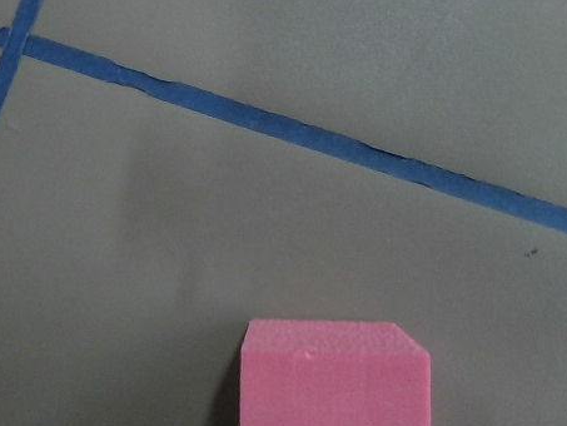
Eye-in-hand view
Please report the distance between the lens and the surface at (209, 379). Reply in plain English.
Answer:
From where the picture was taken, the surface at (209, 379) is about 9.2 inches away.
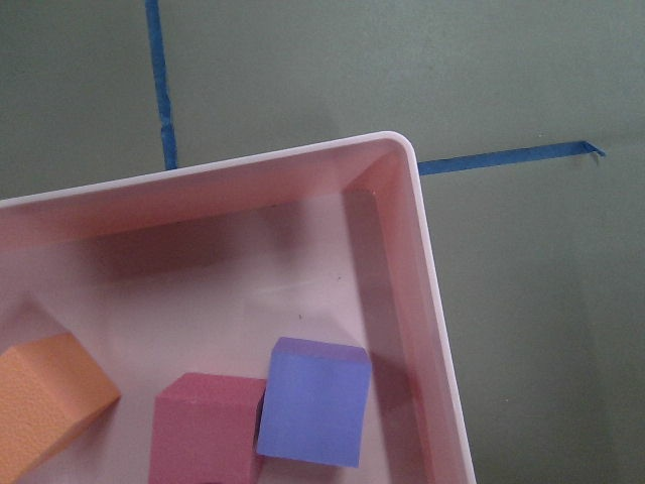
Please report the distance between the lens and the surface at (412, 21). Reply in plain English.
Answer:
From where the picture was taken, the surface at (412, 21) is about 14.1 inches away.
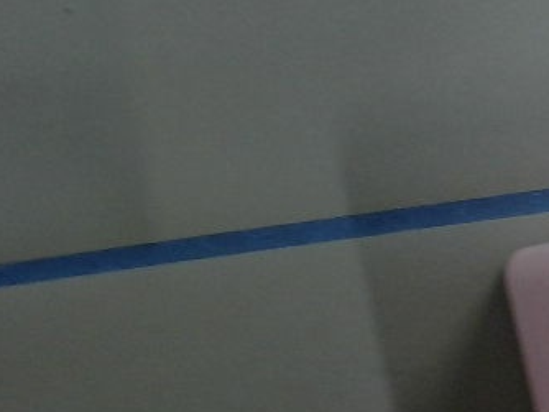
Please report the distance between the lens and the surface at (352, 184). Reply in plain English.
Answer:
From where the picture was taken, the surface at (352, 184) is about 13.1 inches away.
